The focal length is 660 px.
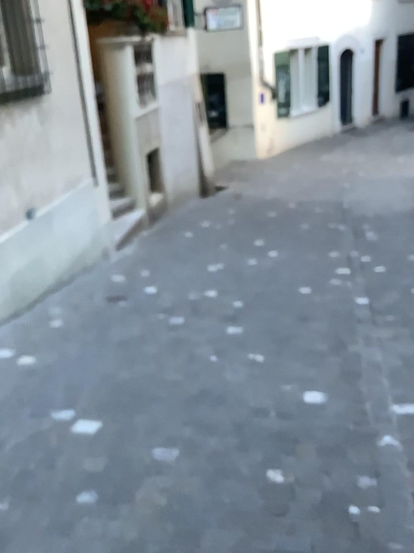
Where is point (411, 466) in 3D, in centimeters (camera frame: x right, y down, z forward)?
(75, 70, 241)

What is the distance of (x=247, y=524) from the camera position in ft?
6.85

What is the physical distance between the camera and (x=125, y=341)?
3970mm

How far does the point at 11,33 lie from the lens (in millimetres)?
4729

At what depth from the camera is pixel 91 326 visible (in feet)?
14.1

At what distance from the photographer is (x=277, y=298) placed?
4743 mm

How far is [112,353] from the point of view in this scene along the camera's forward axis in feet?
12.4

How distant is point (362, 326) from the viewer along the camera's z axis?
4.11 m

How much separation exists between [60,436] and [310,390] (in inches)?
47.1

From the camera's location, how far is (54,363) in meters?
3.65

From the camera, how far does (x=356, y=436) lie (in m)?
2.68

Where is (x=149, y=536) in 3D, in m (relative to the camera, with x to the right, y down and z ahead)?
(-0.18, 0.81, 2.03)

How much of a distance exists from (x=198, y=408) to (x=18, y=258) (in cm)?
230

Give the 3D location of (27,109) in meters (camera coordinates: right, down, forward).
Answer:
(-1.34, -1.24, 4.93)

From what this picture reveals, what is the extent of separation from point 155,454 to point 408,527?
0.98 metres
